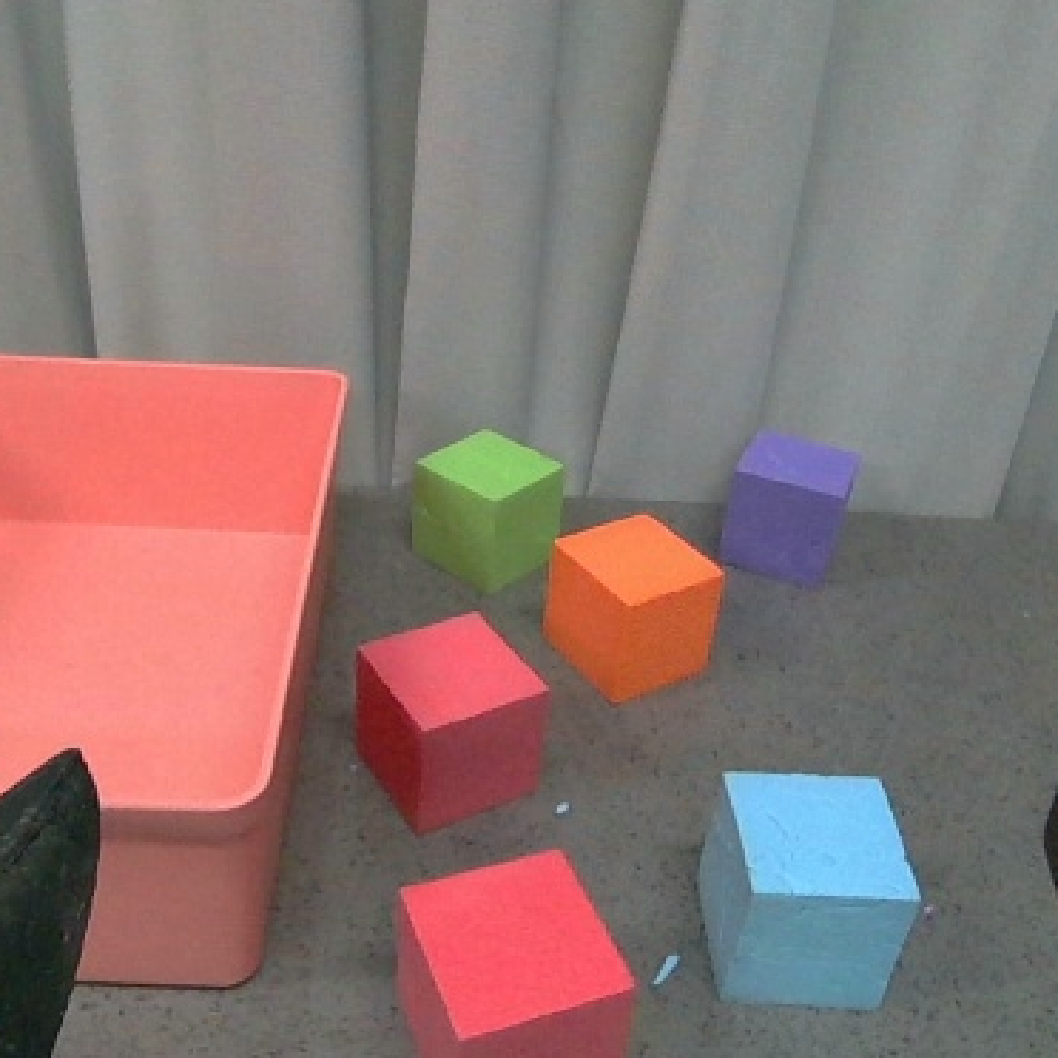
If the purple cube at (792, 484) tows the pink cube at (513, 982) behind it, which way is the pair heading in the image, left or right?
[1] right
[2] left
1
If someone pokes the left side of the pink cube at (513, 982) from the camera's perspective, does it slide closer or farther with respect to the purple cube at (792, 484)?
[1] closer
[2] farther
1
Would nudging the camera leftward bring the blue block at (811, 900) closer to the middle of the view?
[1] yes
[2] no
2
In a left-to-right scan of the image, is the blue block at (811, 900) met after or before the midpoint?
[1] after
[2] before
1
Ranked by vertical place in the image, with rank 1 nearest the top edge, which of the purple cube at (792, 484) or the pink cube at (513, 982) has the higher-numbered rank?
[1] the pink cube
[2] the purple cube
1
